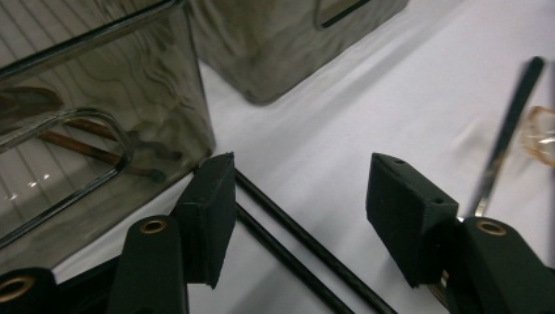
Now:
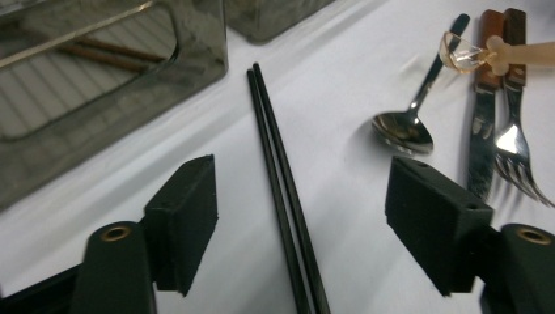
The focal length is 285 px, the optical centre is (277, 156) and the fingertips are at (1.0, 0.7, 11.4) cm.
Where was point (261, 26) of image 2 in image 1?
[262, 86]
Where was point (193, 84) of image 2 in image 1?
[163, 179]
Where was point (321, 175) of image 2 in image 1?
out of view
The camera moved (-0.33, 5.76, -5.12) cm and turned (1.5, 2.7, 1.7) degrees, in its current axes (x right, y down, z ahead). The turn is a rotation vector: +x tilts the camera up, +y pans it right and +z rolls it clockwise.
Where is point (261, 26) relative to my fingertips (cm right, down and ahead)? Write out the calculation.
In image 1: (262, 86)
Lens distortion: small
Corrected for the turn = (262, 86) rotated by (-1.5, -2.7, -1.7) degrees = (247, 94)
Disparity in y = 94 − 26 = 68 px
Pixels from centre = 94 − 156 = -62 px
Depth = (focal length × move down − pixels from centre × move ahead) ÷ disparity = (285 × 5.76 − (-62) × (-5.12)) ÷ 68 = (1641.6 − 317.44) ÷ 68 = 1324.16 ÷ 68 = 19.5 cm
Right of the camera = (x − centre x) × depth ÷ focal length = (261 − 277) × 19.5 ÷ 285 = -1.1 cm
Down from the camera = (y − centre y) × depth ÷ focal length = (26 − 156) × 19.5 ÷ 285 = -8.9 cm
From the fingertips = (right, down, depth) − fingertips = (-1.1, -8.9, 19.5) − (1.0, 0.7, 11.4) = (-2.1, -9.6, 8.1) cm
Between the fingers? no
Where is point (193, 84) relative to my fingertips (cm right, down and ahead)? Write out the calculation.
In image 1: (163, 179)
Lens distortion: small
Corrected for the turn = (163, 179) rotated by (-1.5, -2.7, -1.7) degrees = (148, 191)
Disparity in y = 191 − 84 = 107 px
Pixels from centre = 191 − 156 = 35 px
Depth = (focal length × move down − pixels from centre × move ahead) ÷ disparity = (285 × 5.76 − 35 × (-5.12)) ÷ 107 = (1641.6 − (-179.2)) ÷ 107 = 1820.8 ÷ 107 = 17.0 cm
Right of the camera = (x − centre x) × depth ÷ focal length = (193 − 277) × 17.0 ÷ 285 = -5.0 cm
Down from the camera = (y − centre y) × depth ÷ focal length = (84 − 156) × 17.0 ÷ 285 = -4.3 cm
From the fingertips = (right, down, depth) − fingertips = (-5.0, -4.3, 17.0) − (1.0, 0.7, 11.4) = (-6.0, -5.0, 5.6) cm
Between the fingers? no
